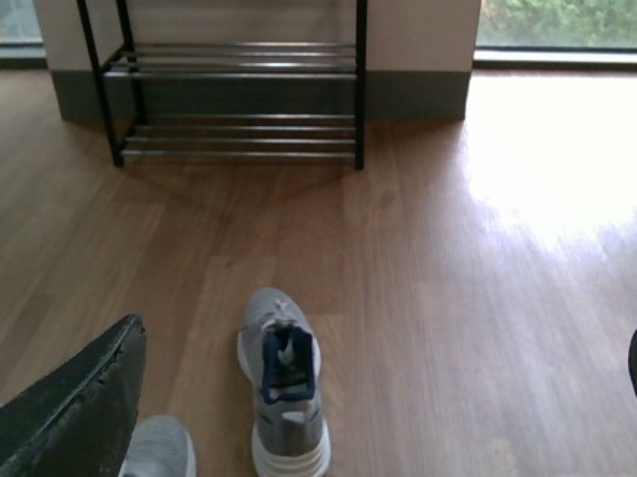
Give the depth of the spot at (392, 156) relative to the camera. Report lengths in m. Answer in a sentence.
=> From the lens, the spot at (392, 156) is about 1.155 meters away.
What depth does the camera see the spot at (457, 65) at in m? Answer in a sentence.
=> The distance between the camera and the spot at (457, 65) comes out to 1.180 meters.
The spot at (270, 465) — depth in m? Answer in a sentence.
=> Relative to the camera, the spot at (270, 465) sits at a depth of 0.593 meters.
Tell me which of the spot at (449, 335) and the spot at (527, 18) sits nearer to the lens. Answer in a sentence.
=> When the spot at (449, 335) and the spot at (527, 18) are compared by distance to the camera, the closer is the spot at (449, 335).
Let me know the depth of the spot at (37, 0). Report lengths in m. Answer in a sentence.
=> The camera sees the spot at (37, 0) at a depth of 1.155 meters.
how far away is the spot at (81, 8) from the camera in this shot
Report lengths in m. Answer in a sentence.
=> Along the camera's viewing axis, the spot at (81, 8) is 1.026 meters out.
